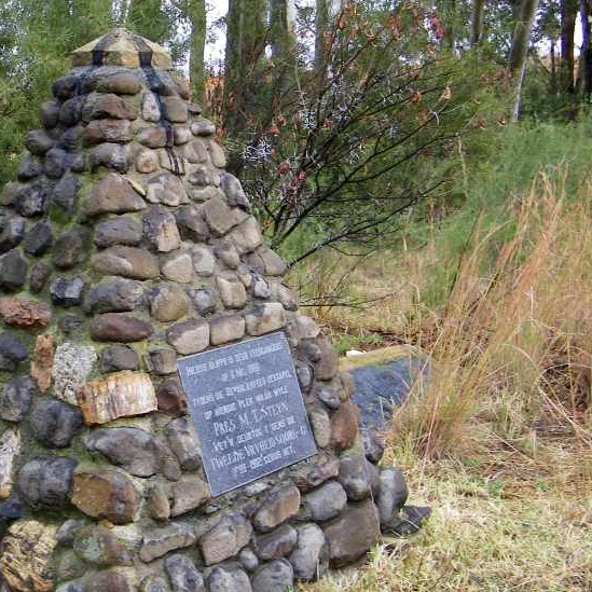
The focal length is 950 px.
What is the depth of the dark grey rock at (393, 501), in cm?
363.7
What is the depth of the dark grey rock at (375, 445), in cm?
369.9
